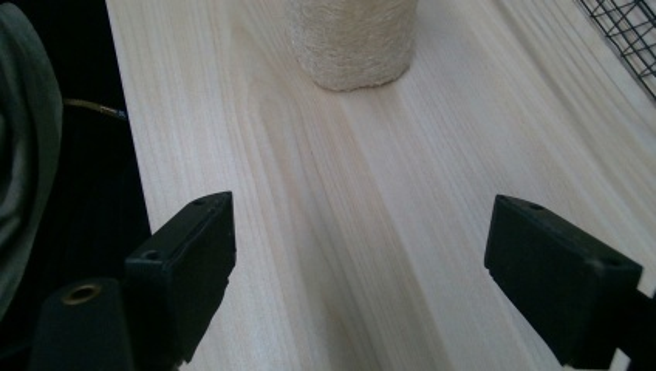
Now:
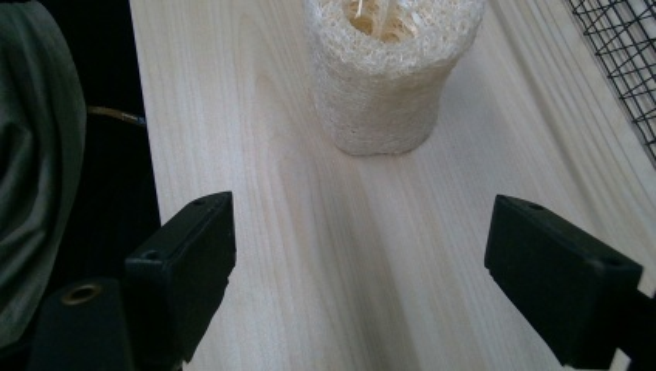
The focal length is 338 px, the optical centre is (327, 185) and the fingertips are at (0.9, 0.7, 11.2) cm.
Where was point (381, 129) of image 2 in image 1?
[359, 48]
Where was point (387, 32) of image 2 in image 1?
out of view
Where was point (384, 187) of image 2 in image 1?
[372, 128]
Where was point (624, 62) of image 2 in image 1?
out of view
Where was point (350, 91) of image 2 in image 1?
out of view
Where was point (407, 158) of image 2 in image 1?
[390, 91]
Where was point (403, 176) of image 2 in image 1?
[389, 114]
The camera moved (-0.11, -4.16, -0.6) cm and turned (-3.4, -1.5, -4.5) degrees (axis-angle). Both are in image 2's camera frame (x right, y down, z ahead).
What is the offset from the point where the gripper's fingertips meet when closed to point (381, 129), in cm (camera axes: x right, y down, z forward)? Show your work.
Match in image 1: (359, 48)
Lens distortion: small
Corrected for the turn = (359, 48) rotated by (3.4, 1.5, 4.5) degrees = (381, 27)
Disparity in y = 27 - 129 = -102 px
Pixels from centre = 27 - 185 = -158 px
Depth = (focal length × move down - pixels from centre × move ahead) / disparity = (338 × (-4.16) - (-158) × (-0.6)) / (-102) = (-1406.08 - 94.8) / (-102) = -1500.88 / (-102) = 14.7 cm
Right of the camera = (x - centre x) × depth / focal length = (381 - 327) × 14.7 / 338 = 2.3 cm
Down from the camera = (y - centre y) × depth / focal length = (129 - 185) × 14.7 / 338 = -2.4 cm
Offset = (right, down, depth) - fingertips = (2.3, -2.4, 14.7) - (0.9, 0.7, 11.2) = (1.4, -3.1, 3.5) cm
Between the fingers? no
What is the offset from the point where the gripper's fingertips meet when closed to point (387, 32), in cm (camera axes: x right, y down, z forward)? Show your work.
Match in image 1: out of view, so can't triangulate
Depth by eye ≈ 11.1 cm
Right of the camera = (x - centre x) × depth / focal length = (387 - 327) × 11.1 / 338 = 2.0 cm
Down from the camera = (y - centre y) × depth / focal length = (32 - 185) × 11.1 / 338 = -5.0 cm
Offset = (right, down, depth) - fingertips = (2.0, -5.0, 11.1) - (0.9, 0.7, 11.2) = (1.1, -5.7, -0.1) cm
Between the fingers? no
